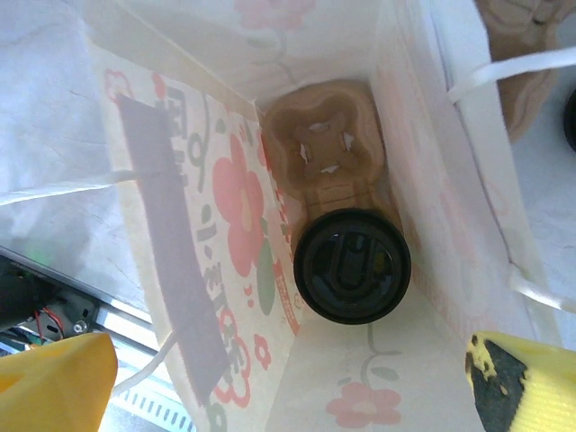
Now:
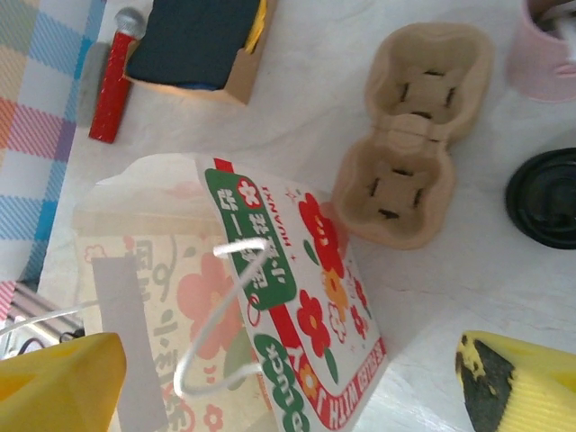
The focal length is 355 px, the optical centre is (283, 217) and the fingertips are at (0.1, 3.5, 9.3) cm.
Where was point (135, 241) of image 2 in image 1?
[166, 86]
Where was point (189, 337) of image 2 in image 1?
[227, 246]
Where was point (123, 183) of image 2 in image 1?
out of view
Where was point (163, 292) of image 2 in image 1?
[200, 179]
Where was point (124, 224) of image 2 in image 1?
[152, 50]
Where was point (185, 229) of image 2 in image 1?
[214, 92]
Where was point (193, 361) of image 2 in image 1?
[234, 278]
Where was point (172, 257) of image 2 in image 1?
[205, 128]
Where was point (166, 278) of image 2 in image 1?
[201, 157]
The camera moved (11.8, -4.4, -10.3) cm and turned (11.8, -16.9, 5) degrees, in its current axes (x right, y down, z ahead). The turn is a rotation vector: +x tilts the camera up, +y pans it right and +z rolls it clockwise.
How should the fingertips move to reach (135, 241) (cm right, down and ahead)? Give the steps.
Same point in image 1: (166, 86)
Lens distortion: small
With the camera's turn undone = (166, 86) rotated by (-11.8, 16.9, -5) degrees = (271, 174)
Shift in x = 271 - 135 = 136 px
Pixels from centre = 271 - 283 = -12 px
Depth = (focal length · move right - pixels from centre · move ahead) / shift = (355 · 11.8 - (-12) · (-10.3)) / 136 = (4189 - 123.6) / 136 = 4065.4 / 136 = 29.9 cm
Right of the camera ≈ -12.6 cm
Down from the camera ≈ 2.1 cm
Offset = (right, down, depth) - fingertips = (-12.6, 2.1, 29.9) - (0.1, 3.5, 9.3) = (-12.7, -1.4, 20.6) cm
Between the fingers? no
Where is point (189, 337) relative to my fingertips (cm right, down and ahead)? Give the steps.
Same point in image 1: (227, 246)
Lens distortion: small
With the camera's turn undone = (227, 246) rotated by (-11.8, 16.9, -5) degrees = (339, 323)
Shift in x = 339 - 189 = 150 px
Pixels from centre = 339 - 283 = 56 px
Depth = (focal length · move right - pixels from centre · move ahead) / shift = (355 · 11.8 - 56 · (-10.3)) / 150 = (4189 - (-576.8)) / 150 = 4765.8 / 150 = 31.8 cm
Right of the camera = (x - centre x) · depth / focal length = (189 - 283) · 31.8 / 355 = -8.4 cm
Down from the camera = (y - centre y) · depth / focal length = (337 - 217) · 31.8 / 355 = 10.7 cm
Offset = (right, down, depth) - fingertips = (-8.4, 10.7, 31.8) - (0.1, 3.5, 9.3) = (-8.5, 7.2, 22.5) cm
Between the fingers? no
